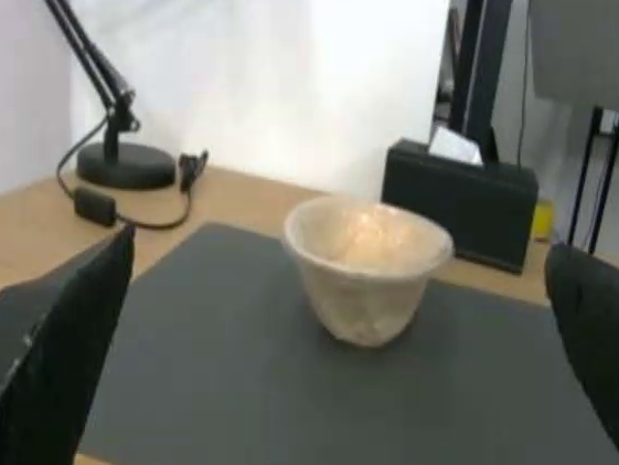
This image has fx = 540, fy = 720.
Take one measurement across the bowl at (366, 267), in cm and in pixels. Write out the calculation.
Actual size ≈ 13.1 cm
Edges: (287, 218), (419, 301)
Apparent size = √((419 − 287)² + (301 − 218)²) = 156 px
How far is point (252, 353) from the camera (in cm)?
44.1
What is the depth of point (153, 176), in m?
0.778
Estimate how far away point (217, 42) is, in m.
0.932
